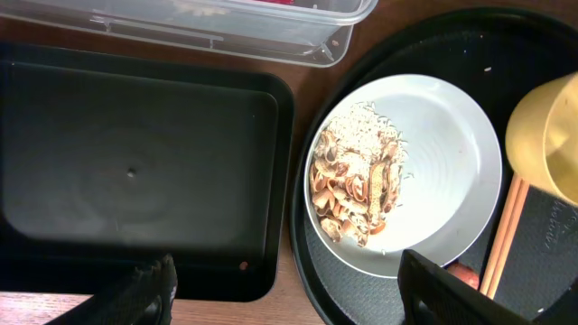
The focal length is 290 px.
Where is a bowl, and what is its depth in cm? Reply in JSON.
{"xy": [438, 218], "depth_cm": 29.0}
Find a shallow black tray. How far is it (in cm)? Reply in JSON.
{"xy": [147, 141], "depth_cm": 25.6}
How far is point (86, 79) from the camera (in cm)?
24.5
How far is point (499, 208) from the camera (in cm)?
29.8
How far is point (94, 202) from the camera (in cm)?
25.8
